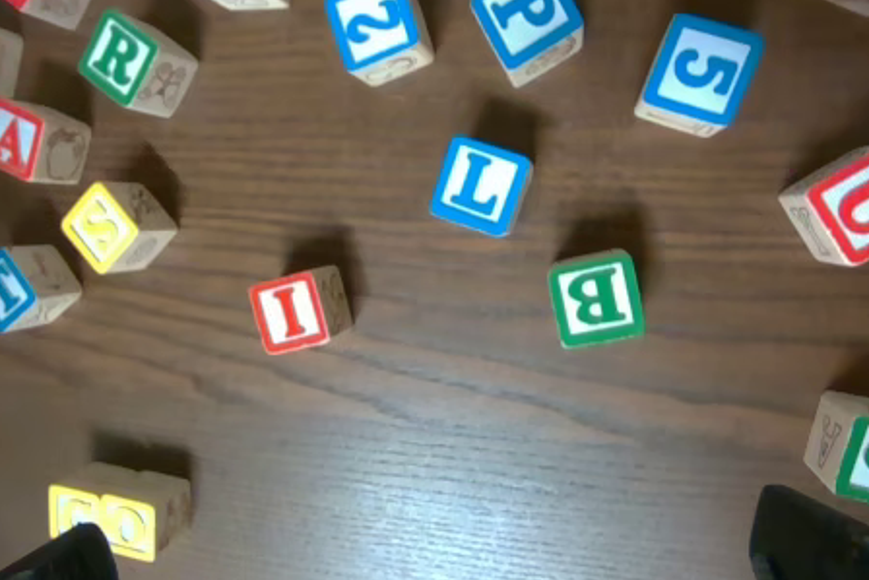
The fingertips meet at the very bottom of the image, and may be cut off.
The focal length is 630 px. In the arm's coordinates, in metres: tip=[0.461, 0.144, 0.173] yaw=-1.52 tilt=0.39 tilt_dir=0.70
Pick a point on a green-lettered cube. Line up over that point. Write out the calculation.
Green-lettered cube: pixel (596, 291)
Going straight down, the gripper lands at: (515, 362)
Offset right in the image ≈ 0.031 m
Offset up in the image ≈ 0.032 m
Image right, in the arm's axes = (cos(yaw), sin(yaw)) = (cos(-1.52), sin(-1.52)) = (0.051, -0.999)
Image up, in the arm's axes = (-sin(yaw), cos(yaw)) = (0.999, 0.051)
Move = offset right · image right + offset up · image up = 0.031 · (0.051, -0.999) + 0.032 · (0.999, 0.051) = (0.034, -0.029) m
Target = tip + move = (0.461, 0.144) + (0.034, -0.029) = (0.495, 0.115) m
Distance to move = √(0.034² + (-0.029)²) = 0.045 m
Already lined up (within 0.02 m)? 0.045 ≥ 0.02, so no
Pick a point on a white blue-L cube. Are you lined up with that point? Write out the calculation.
White blue-L cube: pixel (375, 18)
Going straight down, the gripper lands at: (515, 362)
Offset right in the image ≈ -0.050 m
Offset up in the image ≈ 0.132 m
Image right, in the arm's axes = (cos(yaw), sin(yaw)) = (cos(-1.52), sin(-1.52)) = (0.051, -0.999)
Image up, in the arm's axes = (-sin(yaw), cos(yaw)) = (0.999, 0.051)
Move = offset right · image right + offset up · image up = -0.050 · (0.051, -0.999) + 0.132 · (0.999, 0.051) = (0.129, 0.057) m
Target = tip + move = (0.461, 0.144) + (0.129, 0.057) = (0.590, 0.201) m
Distance to move = √(0.129² + 0.057²) = 0.141 m
Lined up (within 0.02 m)? 0.141 ≥ 0.02, so no
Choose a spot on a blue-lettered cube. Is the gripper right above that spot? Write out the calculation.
Blue-lettered cube: pixel (703, 68)
Going straight down, the gripper lands at: (515, 362)
Offset right in the image ≈ 0.062 m
Offset up in the image ≈ 0.107 m
Image right, in the arm's axes = (cos(yaw), sin(yaw)) = (cos(-1.52), sin(-1.52)) = (0.051, -0.999)
Image up, in the arm's axes = (-sin(yaw), cos(yaw)) = (0.999, 0.051)
Move = offset right · image right + offset up · image up = 0.062 · (0.051, -0.999) + 0.107 · (0.999, 0.051) = (0.110, -0.056) m
Target = tip + move = (0.461, 0.144) + (0.110, -0.056) = (0.571, 0.088) m
Distance to move = √(0.110² + (-0.056)²) = 0.123 m
Lined up (within 0.02 m)? 0.123 ≥ 0.02, so no
